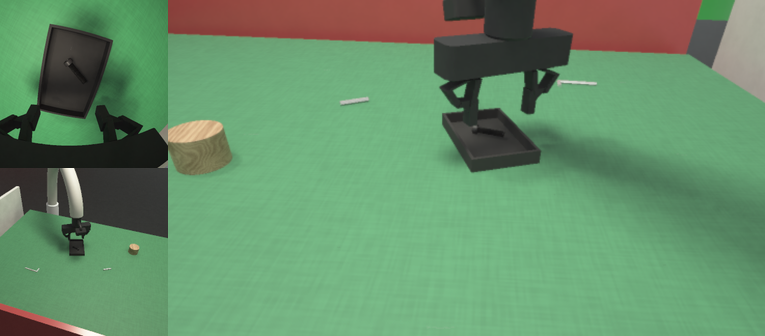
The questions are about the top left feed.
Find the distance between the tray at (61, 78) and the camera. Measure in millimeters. That's 138 mm.
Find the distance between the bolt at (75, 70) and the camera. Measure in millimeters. That's 126 mm.
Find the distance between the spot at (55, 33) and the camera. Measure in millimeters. That's 111 mm.
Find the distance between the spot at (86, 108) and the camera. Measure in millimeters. That's 159 mm.
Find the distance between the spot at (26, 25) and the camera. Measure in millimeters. That's 100 mm.
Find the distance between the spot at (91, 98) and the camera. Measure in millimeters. That's 147 mm.
